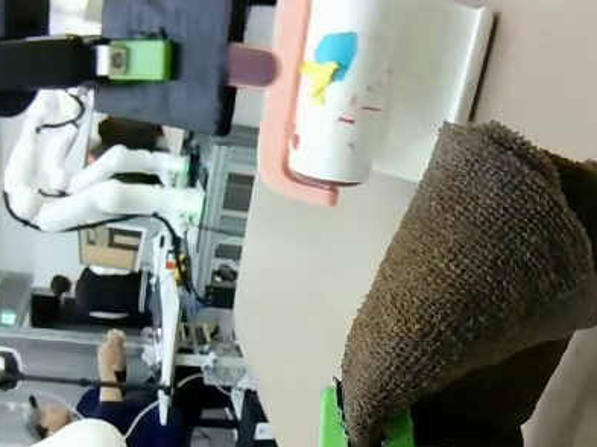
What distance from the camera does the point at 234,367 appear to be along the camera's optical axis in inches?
87.89

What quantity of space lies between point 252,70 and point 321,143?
0.059 m

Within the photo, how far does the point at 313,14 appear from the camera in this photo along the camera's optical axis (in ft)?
0.904

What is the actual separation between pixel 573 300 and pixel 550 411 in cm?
11.9

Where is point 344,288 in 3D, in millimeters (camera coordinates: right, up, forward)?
(36, -51, 439)

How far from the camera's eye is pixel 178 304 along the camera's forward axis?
2.112 meters

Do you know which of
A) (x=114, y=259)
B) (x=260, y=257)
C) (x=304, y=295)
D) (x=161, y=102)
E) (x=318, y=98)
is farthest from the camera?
(x=114, y=259)

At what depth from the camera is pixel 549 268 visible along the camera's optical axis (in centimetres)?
11.4

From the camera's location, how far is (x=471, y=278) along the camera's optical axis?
11.2cm

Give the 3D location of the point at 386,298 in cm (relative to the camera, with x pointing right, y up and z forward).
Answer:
(2.0, -1.7, 12.2)

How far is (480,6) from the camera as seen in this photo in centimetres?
29.8

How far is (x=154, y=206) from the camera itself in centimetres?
201.6

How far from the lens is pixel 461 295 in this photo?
11.2cm

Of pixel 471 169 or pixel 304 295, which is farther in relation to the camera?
pixel 304 295

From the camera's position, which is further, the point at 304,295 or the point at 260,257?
the point at 260,257

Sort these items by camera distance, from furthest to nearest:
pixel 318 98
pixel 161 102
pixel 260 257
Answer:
pixel 260 257 > pixel 161 102 > pixel 318 98

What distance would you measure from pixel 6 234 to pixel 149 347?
3.273 m

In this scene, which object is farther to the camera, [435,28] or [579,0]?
[435,28]

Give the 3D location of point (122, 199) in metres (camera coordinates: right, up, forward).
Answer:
(-0.652, 0.091, 1.983)

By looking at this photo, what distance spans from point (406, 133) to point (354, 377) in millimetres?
220

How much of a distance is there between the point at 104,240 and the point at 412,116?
8.878ft

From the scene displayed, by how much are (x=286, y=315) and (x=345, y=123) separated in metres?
0.330

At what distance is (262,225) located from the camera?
2.317ft
